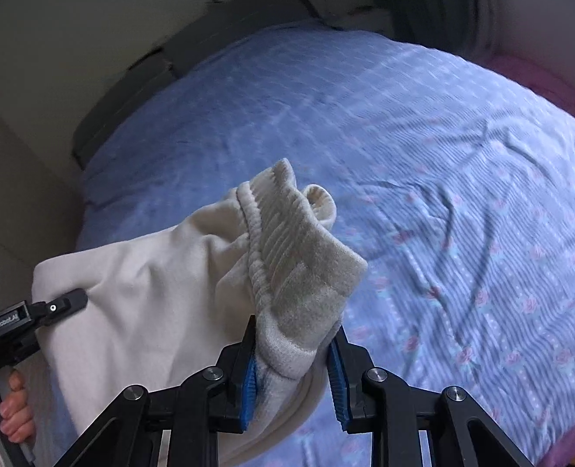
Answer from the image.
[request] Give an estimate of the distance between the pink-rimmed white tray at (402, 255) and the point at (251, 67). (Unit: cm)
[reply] pink-rimmed white tray not visible
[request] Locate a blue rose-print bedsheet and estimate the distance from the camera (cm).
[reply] (486, 195), 29.0 cm
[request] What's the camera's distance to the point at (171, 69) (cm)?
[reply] approximately 131.8 cm
